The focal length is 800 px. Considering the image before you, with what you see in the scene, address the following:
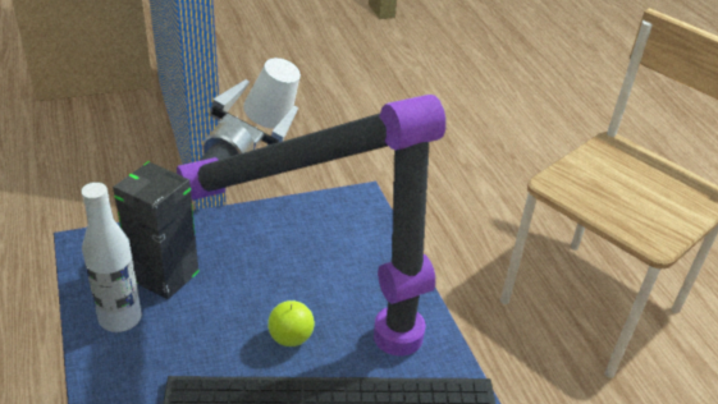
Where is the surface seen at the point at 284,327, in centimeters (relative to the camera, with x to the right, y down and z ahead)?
(-10.1, 17.1, 107.7)

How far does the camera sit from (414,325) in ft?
3.631

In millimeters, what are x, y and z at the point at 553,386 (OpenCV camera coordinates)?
(546, 519, 2223)

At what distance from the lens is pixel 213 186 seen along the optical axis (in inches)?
45.92

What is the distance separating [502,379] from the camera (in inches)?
87.92

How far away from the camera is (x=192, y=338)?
111.5 cm

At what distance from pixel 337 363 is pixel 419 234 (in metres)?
0.230

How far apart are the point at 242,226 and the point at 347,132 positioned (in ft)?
1.274

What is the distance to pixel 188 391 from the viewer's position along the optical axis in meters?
1.022

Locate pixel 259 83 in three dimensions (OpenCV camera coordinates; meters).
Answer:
(-0.172, -0.203, 1.384)

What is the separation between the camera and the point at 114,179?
2820 mm

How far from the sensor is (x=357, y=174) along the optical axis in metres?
2.930

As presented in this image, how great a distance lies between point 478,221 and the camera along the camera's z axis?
9.064 ft

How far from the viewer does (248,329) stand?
1134 mm
